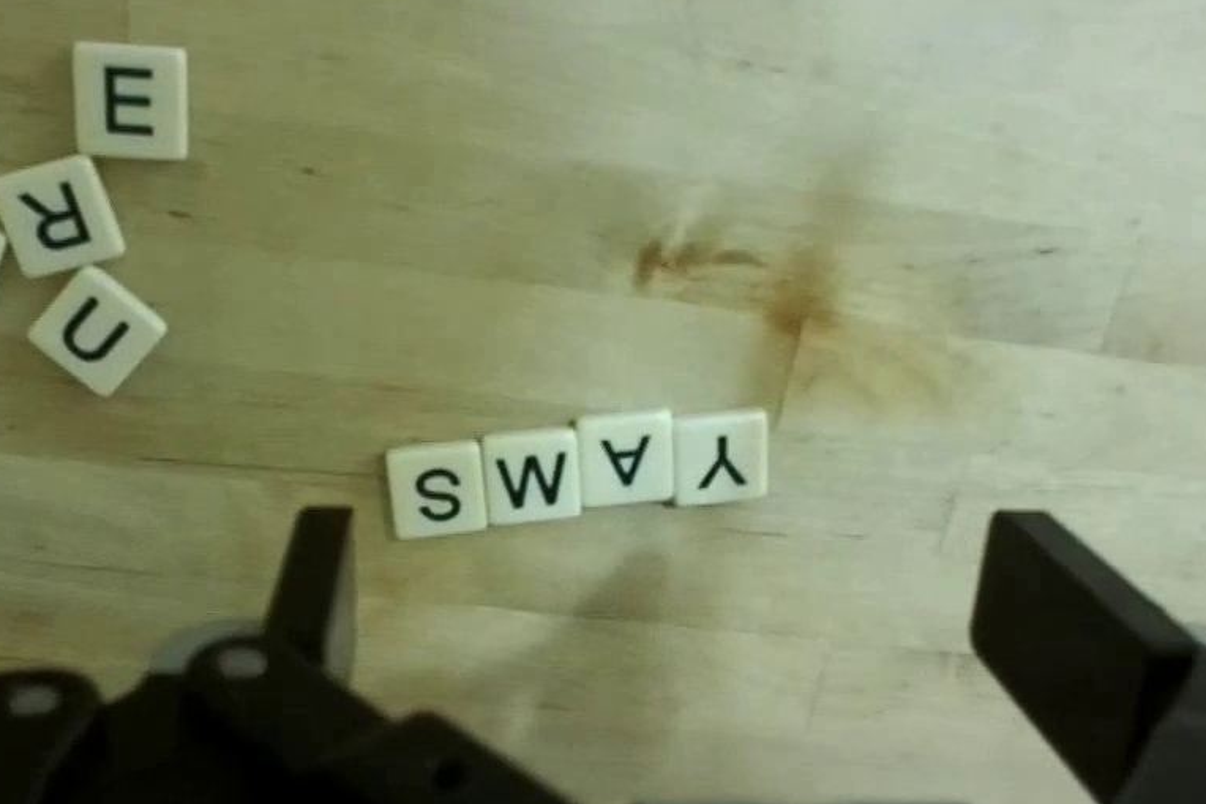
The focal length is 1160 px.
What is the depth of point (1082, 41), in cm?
20.6
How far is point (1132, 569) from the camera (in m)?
0.247
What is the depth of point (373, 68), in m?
0.202
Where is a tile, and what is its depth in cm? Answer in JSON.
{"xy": [51, 199], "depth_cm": 20.3}
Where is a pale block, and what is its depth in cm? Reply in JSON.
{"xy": [438, 468], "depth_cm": 22.8}
